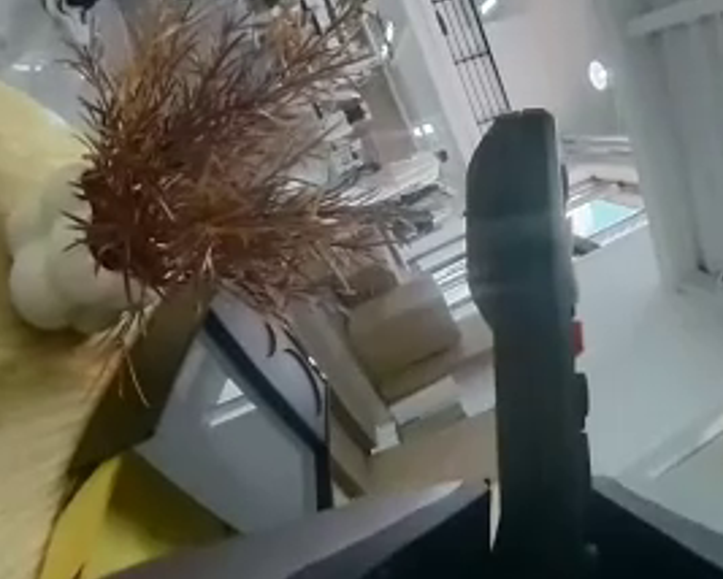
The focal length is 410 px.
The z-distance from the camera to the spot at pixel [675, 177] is 2.08 meters.
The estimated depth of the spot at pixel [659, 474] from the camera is 1.67 meters.
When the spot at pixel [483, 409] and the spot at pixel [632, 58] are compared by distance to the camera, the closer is the spot at pixel [632, 58].
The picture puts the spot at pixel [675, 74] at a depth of 1.76 meters.
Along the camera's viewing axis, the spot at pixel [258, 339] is 0.43 meters out.
